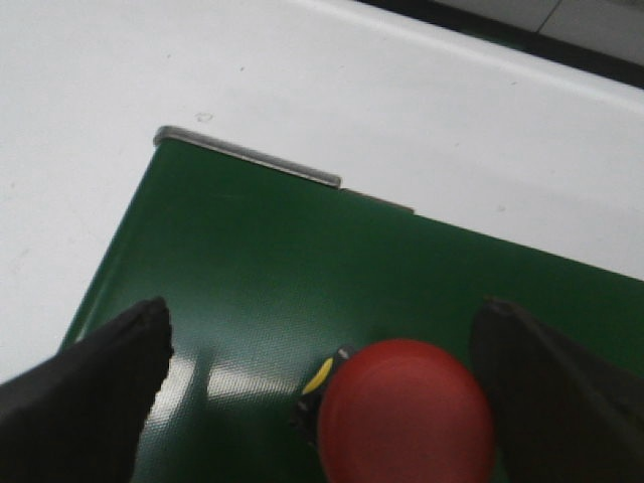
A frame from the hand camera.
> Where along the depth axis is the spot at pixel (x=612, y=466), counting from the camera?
Around 0.068 metres.
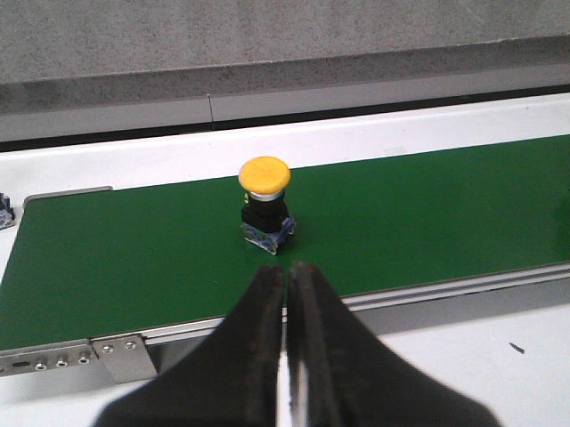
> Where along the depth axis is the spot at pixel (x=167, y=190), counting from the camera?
Around 0.409 metres.
